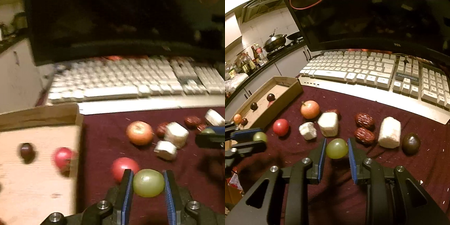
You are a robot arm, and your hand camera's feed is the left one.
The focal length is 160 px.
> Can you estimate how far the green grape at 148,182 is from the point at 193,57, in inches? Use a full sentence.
A straight line from the point at 193,57 to the green grape at 148,182 would be 16 inches long.
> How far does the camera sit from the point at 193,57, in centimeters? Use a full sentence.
Seen from the camera, the point at 193,57 lies at a depth of 39 centimeters.
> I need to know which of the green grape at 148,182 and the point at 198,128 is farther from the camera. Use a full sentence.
When the green grape at 148,182 and the point at 198,128 are compared by camera distance, the farther is the point at 198,128.
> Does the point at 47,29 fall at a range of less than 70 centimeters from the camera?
yes
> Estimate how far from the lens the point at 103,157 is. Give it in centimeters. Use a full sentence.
Looking through the camera, the point at 103,157 is about 21 centimeters away.
